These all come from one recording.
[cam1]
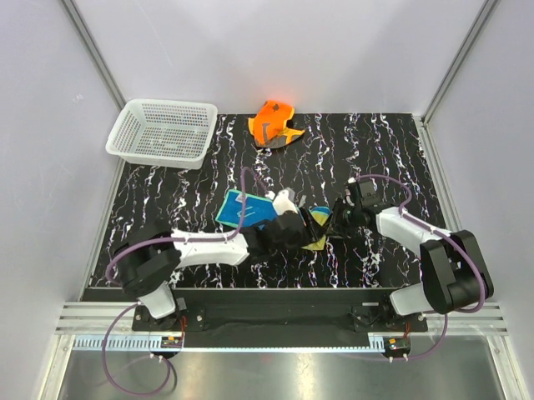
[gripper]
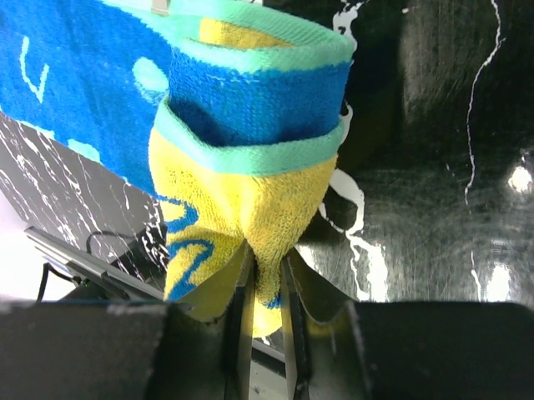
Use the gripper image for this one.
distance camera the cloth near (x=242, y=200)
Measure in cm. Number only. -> 10.9
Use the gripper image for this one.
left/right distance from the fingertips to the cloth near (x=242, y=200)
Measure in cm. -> 0.8 to the left
